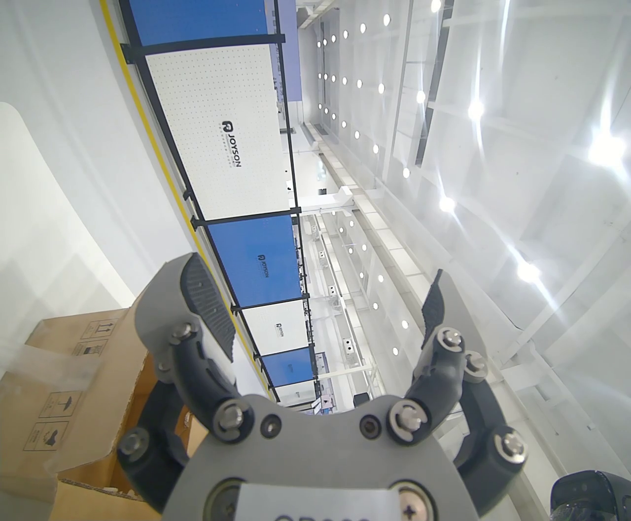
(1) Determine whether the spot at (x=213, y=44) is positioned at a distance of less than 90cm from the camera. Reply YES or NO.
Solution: NO
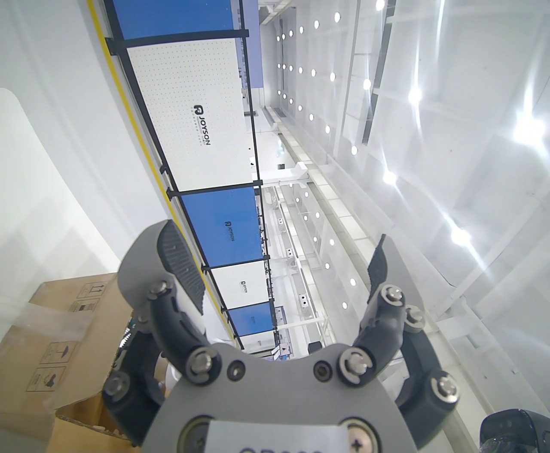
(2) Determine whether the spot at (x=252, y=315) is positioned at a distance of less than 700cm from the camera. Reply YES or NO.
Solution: YES
